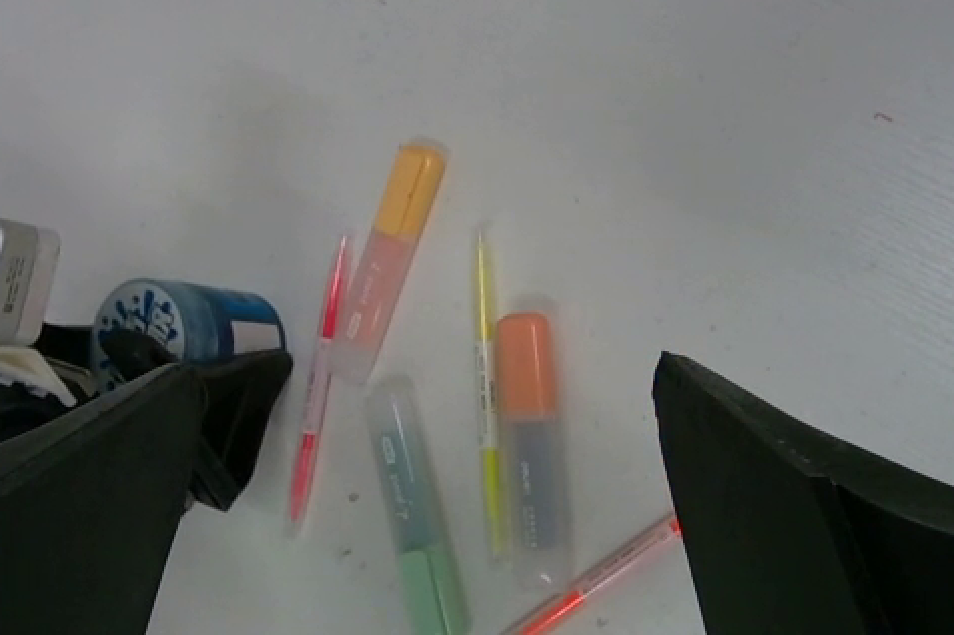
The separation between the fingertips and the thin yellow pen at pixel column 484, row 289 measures 0.217m.
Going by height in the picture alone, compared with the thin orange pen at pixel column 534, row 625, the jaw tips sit higher.
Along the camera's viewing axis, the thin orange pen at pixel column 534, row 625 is 0.338m out.
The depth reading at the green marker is 0.349m.
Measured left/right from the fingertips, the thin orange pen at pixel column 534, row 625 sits 0.039m to the right.
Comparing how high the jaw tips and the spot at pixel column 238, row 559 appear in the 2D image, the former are higher.
